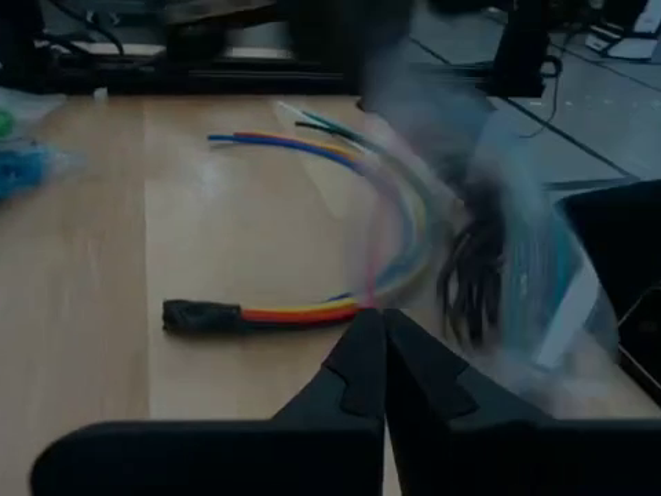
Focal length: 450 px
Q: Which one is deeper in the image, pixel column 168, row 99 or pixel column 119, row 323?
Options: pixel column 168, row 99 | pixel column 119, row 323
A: pixel column 168, row 99
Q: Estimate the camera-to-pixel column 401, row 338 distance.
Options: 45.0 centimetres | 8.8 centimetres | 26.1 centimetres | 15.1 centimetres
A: 8.8 centimetres
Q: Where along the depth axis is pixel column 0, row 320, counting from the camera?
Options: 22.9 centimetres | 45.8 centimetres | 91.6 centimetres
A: 22.9 centimetres
